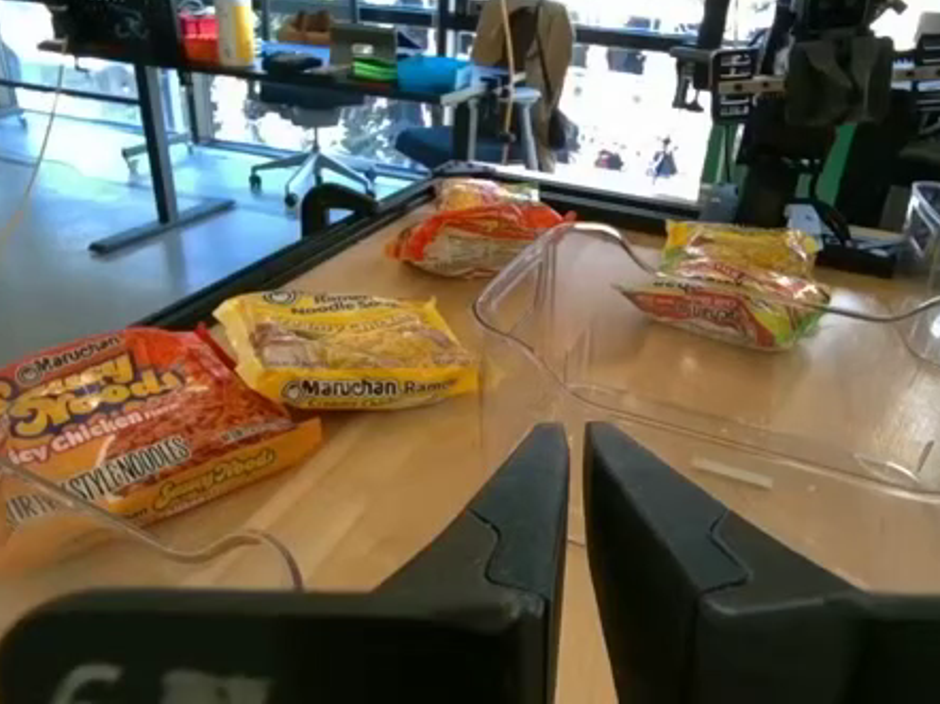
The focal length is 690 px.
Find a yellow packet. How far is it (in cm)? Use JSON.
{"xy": [337, 352], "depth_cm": 40.1}
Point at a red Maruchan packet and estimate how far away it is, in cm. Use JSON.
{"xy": [120, 413], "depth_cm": 32.7}
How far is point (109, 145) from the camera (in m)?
3.632
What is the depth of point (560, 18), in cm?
282.1
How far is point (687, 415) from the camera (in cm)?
45.2
